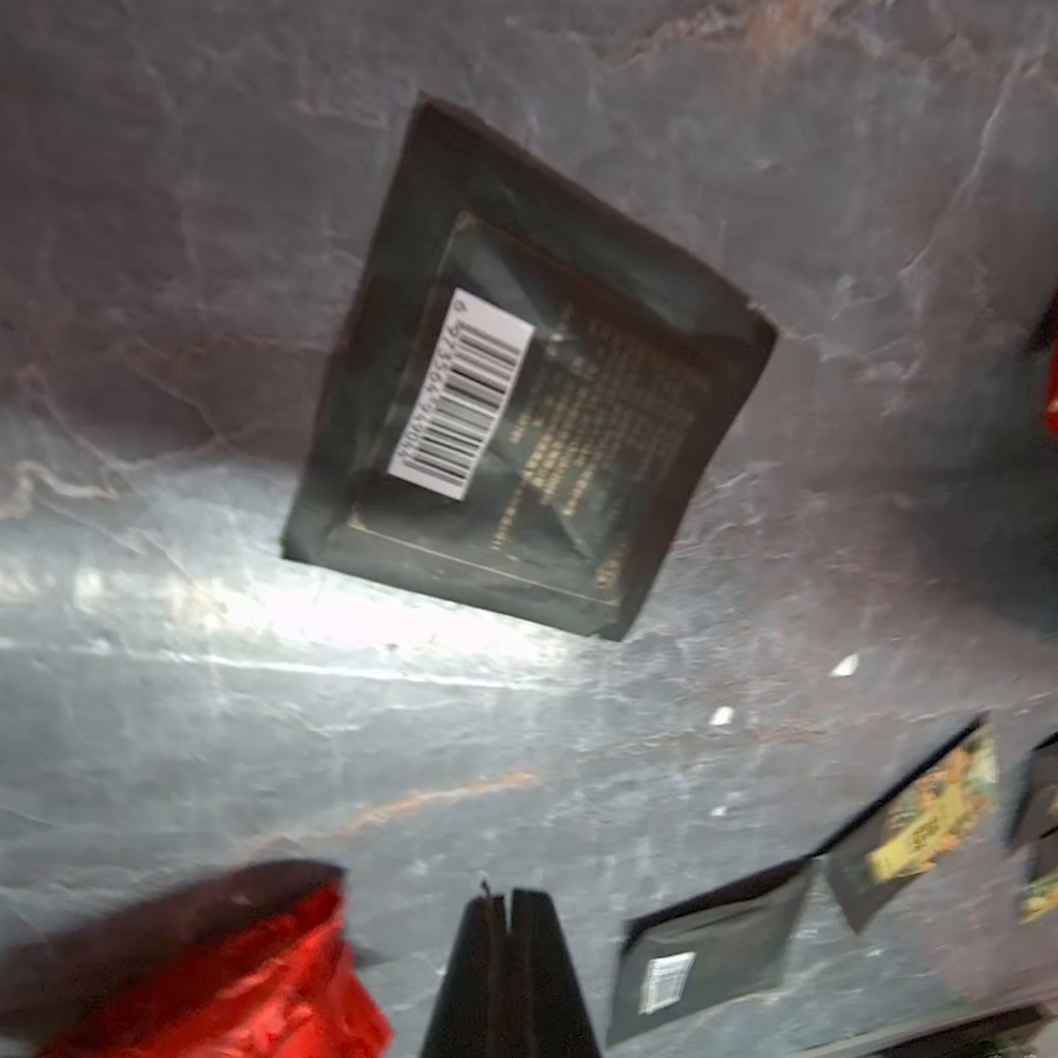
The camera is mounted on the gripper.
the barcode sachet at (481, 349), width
About 1.7 centimeters
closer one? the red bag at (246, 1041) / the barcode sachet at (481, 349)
The barcode sachet
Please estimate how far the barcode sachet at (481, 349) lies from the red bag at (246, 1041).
About 15.2 centimeters
